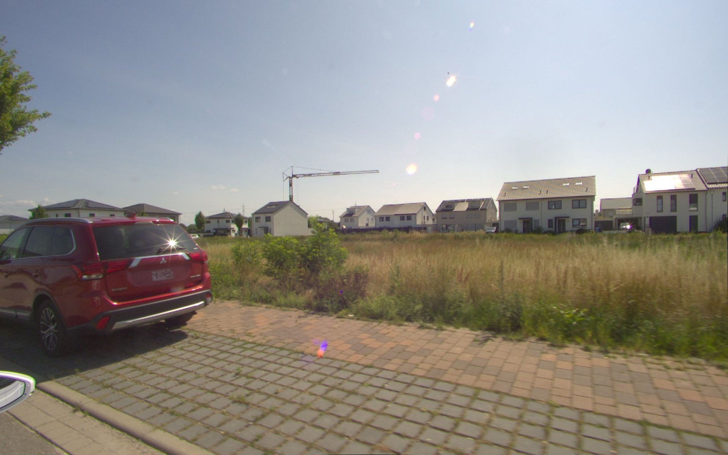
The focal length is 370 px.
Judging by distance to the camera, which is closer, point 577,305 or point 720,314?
point 720,314

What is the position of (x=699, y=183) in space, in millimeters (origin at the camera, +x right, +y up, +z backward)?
(46265, 6788, -51417)

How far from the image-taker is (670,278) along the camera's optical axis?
4865 mm

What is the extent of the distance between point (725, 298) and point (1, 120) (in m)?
13.7

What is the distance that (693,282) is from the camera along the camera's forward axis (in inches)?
221

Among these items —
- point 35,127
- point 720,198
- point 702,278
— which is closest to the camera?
point 702,278

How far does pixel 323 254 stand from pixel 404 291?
117 inches

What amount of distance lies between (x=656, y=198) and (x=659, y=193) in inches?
29.8

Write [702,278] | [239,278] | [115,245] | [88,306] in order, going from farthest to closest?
[239,278]
[702,278]
[115,245]
[88,306]

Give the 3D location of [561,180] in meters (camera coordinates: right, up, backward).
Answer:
(33.83, 8.85, -63.91)

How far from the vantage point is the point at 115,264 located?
4339mm

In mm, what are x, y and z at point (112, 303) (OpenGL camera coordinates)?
(-2886, -758, -4261)

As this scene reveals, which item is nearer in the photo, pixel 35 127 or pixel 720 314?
pixel 720 314

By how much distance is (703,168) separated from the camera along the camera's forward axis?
2142 inches

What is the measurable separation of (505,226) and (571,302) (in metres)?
61.7

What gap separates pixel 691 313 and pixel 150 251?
7387 mm

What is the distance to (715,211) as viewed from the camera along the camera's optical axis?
163ft

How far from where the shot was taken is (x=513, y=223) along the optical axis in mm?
62772

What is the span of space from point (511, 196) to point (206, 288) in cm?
6482

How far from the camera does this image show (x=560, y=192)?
196ft

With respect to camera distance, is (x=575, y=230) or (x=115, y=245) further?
(x=575, y=230)

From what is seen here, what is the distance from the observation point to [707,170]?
5349 centimetres

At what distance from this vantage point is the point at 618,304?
4.80 meters
